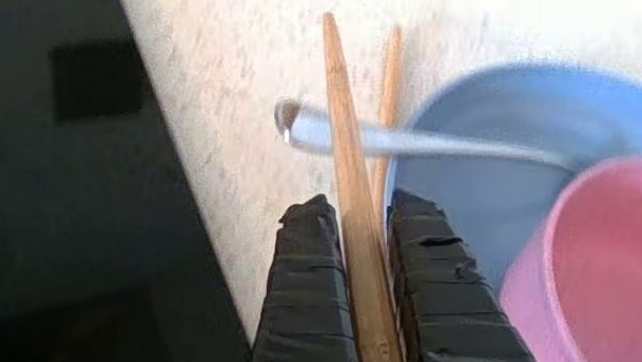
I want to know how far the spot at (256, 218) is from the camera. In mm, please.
251
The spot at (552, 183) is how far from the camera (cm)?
29.4
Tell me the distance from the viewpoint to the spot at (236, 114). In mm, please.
282
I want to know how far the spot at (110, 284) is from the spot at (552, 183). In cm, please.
18.6
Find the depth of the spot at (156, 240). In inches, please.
9.1
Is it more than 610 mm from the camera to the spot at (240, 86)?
no
